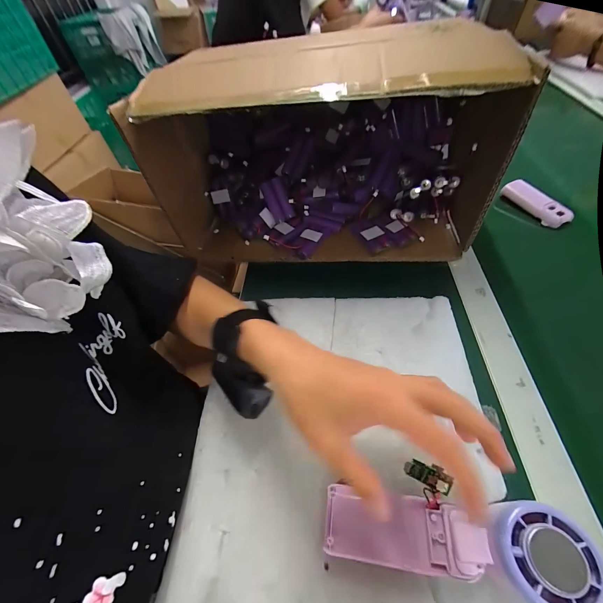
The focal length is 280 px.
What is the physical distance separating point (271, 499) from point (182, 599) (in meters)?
0.087

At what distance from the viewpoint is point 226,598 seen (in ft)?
0.677

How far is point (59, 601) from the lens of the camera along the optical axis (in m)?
0.150

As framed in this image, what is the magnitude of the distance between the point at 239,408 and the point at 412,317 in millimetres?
223

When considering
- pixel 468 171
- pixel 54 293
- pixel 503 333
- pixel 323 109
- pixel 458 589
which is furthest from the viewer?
pixel 323 109

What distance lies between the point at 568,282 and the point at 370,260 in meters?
0.344

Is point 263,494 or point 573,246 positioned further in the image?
point 573,246

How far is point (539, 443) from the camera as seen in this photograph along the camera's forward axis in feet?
0.852

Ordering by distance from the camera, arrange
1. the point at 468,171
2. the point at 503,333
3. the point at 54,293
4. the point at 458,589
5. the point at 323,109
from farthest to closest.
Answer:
the point at 323,109, the point at 468,171, the point at 503,333, the point at 458,589, the point at 54,293

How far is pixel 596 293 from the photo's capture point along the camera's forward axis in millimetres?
441

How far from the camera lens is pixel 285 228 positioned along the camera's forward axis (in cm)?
44.3

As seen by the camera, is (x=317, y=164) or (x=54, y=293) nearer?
(x=54, y=293)

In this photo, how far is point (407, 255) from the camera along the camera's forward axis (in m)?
0.413

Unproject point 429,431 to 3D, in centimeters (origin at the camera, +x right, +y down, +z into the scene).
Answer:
(7.4, 7.5, 16.1)

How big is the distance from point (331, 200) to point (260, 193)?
4.53 inches

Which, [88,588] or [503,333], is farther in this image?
[503,333]

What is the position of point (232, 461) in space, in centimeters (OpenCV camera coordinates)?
(-6.5, 15.2, 26.4)

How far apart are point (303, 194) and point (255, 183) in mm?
83

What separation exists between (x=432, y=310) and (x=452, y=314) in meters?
0.022

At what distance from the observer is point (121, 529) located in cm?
18.4

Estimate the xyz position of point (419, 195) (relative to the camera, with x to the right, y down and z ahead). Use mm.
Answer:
(183, -164, 432)

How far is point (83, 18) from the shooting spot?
181.8cm

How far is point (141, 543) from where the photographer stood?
19.2cm
